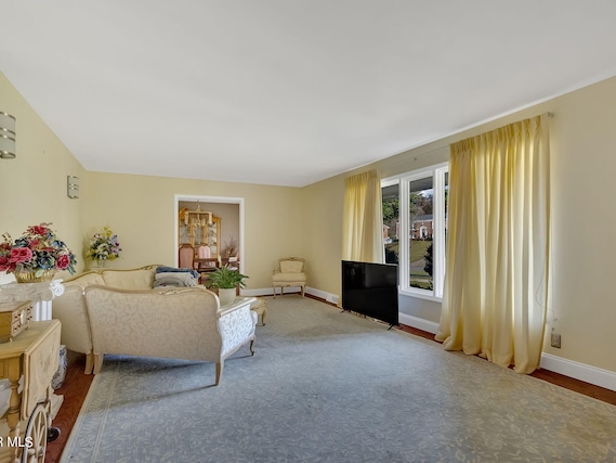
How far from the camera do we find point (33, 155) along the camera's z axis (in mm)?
3282

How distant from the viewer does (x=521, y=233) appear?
3247 millimetres

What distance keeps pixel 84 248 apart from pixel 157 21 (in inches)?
216

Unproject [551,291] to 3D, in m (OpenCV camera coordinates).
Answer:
(2.34, 0.57, 3.02)

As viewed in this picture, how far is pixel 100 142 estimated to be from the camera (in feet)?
14.9

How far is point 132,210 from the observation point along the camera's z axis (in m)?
6.67

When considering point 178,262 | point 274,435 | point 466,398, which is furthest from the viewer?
point 178,262

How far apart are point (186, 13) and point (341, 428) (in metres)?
2.78

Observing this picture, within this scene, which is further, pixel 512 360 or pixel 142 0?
pixel 512 360

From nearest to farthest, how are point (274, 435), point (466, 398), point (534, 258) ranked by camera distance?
point (274, 435) < point (466, 398) < point (534, 258)

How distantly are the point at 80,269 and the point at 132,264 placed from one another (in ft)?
3.09

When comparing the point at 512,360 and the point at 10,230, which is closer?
the point at 10,230

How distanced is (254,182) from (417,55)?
572cm

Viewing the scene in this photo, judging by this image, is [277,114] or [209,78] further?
[277,114]

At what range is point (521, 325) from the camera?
10.3 ft

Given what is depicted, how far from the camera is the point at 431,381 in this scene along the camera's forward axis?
116 inches

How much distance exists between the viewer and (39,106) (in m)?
3.27

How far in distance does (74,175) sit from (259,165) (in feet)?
9.29

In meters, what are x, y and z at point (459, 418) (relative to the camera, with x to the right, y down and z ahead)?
(1.11, 1.36, 2.33)

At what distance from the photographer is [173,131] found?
13.2ft

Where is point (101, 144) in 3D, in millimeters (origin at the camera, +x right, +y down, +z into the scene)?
(-2837, -1194, 4638)

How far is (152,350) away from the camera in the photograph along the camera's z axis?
10.4ft

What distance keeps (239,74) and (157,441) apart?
8.76ft
